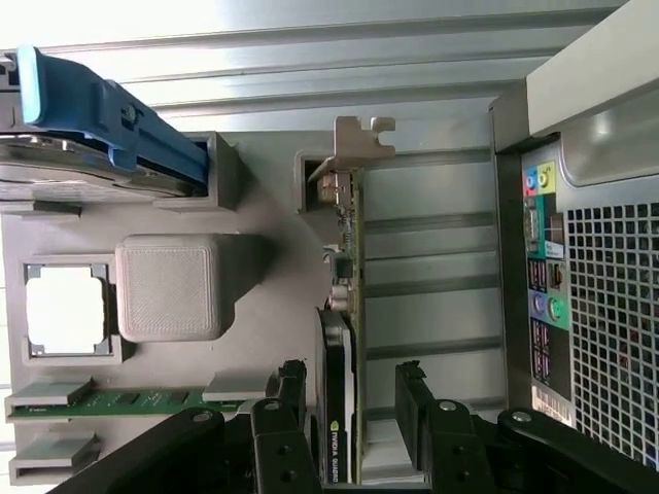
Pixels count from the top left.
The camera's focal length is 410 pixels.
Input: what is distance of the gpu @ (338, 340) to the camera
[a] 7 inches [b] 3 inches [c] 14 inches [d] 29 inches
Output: [a] 7 inches
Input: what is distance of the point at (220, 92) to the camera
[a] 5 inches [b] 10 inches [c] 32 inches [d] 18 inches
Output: [b] 10 inches
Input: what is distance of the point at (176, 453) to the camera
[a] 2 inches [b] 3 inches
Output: [b] 3 inches
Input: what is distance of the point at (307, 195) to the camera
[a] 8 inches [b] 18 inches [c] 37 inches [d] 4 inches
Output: [a] 8 inches
